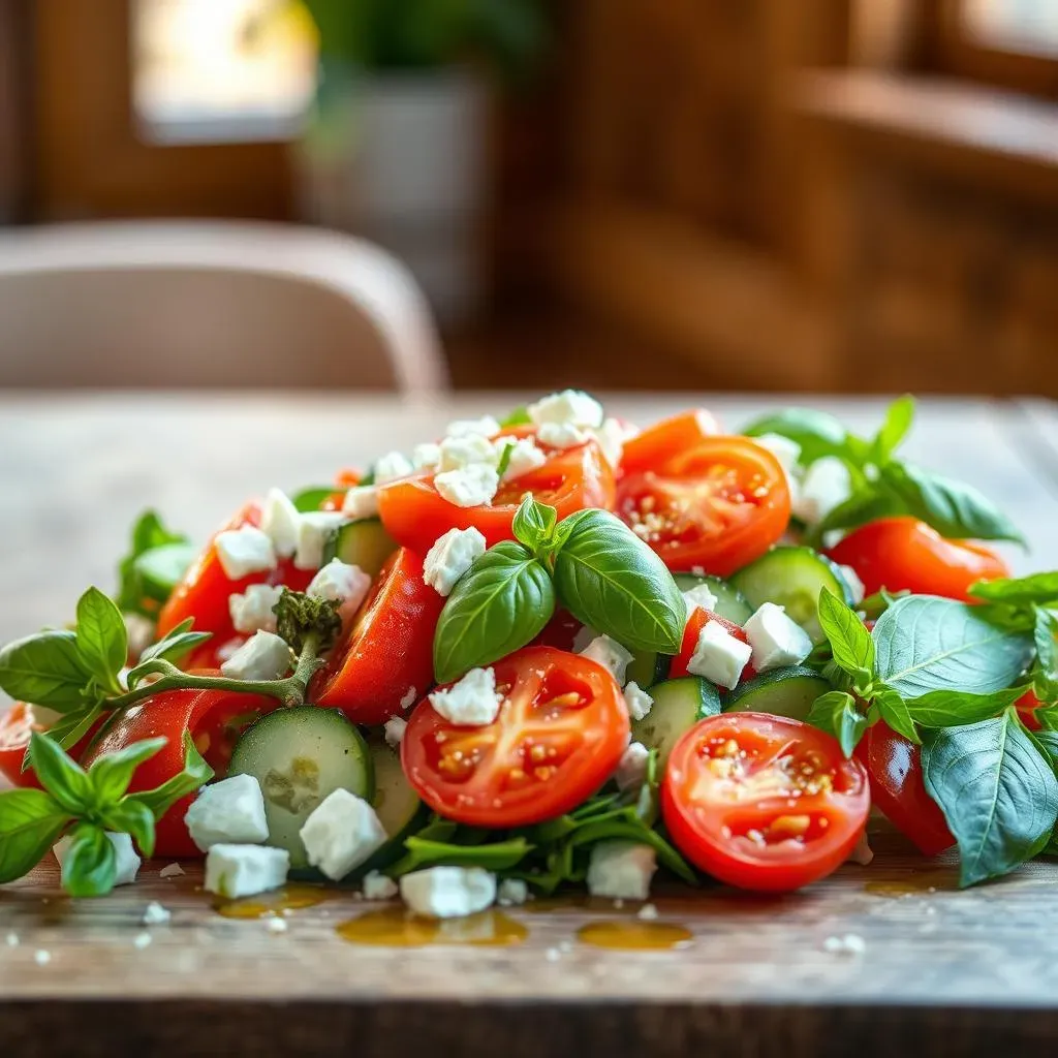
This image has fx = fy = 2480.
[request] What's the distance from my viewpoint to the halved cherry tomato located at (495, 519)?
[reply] About 510 millimeters
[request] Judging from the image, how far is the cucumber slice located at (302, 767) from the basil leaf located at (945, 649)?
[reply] About 136 millimeters
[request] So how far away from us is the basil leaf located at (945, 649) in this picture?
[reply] About 513 millimeters
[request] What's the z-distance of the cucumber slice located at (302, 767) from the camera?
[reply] About 484 millimeters
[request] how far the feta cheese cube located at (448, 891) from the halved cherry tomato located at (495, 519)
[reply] About 83 millimeters
